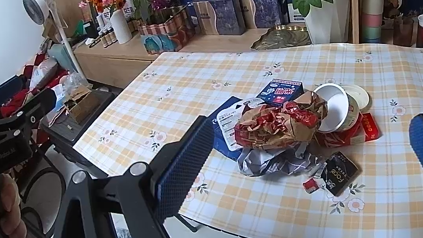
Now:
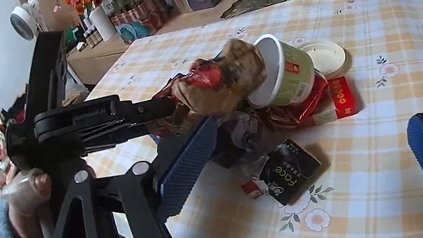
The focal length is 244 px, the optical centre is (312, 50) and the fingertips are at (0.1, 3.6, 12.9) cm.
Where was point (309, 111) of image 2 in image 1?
[351, 135]
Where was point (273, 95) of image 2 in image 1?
[339, 125]
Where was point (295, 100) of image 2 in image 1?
[346, 128]
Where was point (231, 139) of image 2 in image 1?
[294, 153]
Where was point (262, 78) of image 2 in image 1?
[325, 113]
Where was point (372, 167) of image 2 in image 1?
[389, 173]
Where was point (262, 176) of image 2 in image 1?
[322, 175]
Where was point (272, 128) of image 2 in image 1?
[324, 146]
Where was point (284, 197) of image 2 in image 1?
[334, 190]
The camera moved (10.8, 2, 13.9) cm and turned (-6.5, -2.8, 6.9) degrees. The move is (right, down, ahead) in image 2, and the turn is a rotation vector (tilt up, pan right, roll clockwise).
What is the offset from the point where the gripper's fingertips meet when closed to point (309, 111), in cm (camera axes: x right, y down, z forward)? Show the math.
Match in image 1: (351, 135)
Lens distortion: small
With the camera's turn undone = (351, 135) rotated by (6.5, 2.8, -6.9) degrees = (370, 100)
Disparity in x = 370 - 309 = 61 px
Pixels from centre = 370 - 312 = 58 px
Depth = (focal length * move right - pixels from centre * move ahead) / disparity = (244 * 10.8 - 58 * 13.9) / 61 = (2635.2 - 806.2) / 61 = 1829 / 61 = 30.0 cm
Right of the camera: about -0.4 cm
Down from the camera: about 7.7 cm
Offset = (right, down, depth) - fingertips = (-0.4, 7.7, 30.0) - (0.1, 3.6, 12.9) = (-0.5, 4.1, 17.1) cm
Would the fingertips close on that exact spot? no
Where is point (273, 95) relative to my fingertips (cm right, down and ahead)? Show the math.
Match in image 1: (339, 125)
Lens distortion: small
With the camera's turn undone = (339, 125) rotated by (6.5, 2.8, -6.9) degrees = (357, 92)
Disparity in x = 357 - 273 = 84 px
Pixels from centre = 357 - 312 = 45 px
Depth = (focal length * move right - pixels from centre * move ahead) / disparity = (244 * 10.8 - 45 * 13.9) / 84 = (2635.2 - 625.5) / 84 = 2009.7 / 84 = 23.9 cm
Right of the camera = (x - centre x) * depth / focal length = (273 - 312) * 23.9 / 244 = -3.8 cm
Down from the camera = (y - centre y) * depth / focal length = (95 - 50) * 23.9 / 244 = 4.4 cm
Offset = (right, down, depth) - fingertips = (-3.8, 4.4, 23.9) - (0.1, 3.6, 12.9) = (-3.9, 0.8, 11.0) cm
Would the fingertips close on that exact spot? no
